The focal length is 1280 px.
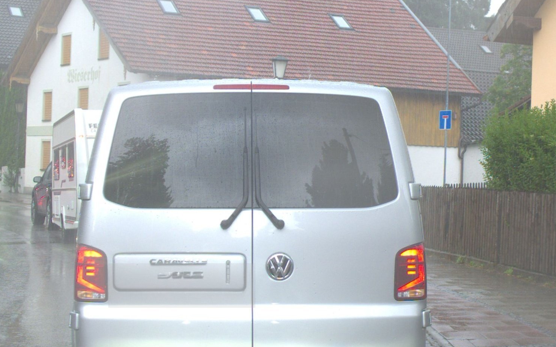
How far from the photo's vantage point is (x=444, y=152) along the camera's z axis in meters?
51.6

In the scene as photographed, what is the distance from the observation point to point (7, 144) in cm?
6172

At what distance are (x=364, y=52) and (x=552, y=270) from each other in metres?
36.5

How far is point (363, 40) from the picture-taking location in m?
52.7

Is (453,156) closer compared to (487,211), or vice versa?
(487,211)

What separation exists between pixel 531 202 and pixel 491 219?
157cm

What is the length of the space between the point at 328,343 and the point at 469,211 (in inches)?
520

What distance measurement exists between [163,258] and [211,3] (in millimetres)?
46101

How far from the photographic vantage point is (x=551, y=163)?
16.3 meters

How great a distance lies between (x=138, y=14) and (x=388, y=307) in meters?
43.8

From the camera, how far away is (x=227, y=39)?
162ft

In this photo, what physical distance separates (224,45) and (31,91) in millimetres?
13458

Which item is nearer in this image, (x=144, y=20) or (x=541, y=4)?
(x=541, y=4)

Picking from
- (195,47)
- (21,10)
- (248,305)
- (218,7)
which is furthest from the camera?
(21,10)

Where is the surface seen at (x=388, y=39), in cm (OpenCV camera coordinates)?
(457, -552, 5341)

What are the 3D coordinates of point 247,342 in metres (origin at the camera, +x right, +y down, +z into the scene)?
(-0.15, 0.81, 6.20)

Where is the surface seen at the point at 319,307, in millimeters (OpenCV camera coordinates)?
(201, 650, 6258)

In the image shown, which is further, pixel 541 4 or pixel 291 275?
pixel 541 4

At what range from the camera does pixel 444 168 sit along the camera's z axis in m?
51.6

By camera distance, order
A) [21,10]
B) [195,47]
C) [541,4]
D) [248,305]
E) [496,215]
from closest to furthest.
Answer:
[248,305] → [496,215] → [541,4] → [195,47] → [21,10]

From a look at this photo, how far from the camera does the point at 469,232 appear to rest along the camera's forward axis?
754 inches

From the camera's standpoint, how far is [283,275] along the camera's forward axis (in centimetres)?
618

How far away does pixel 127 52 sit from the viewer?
49.1m
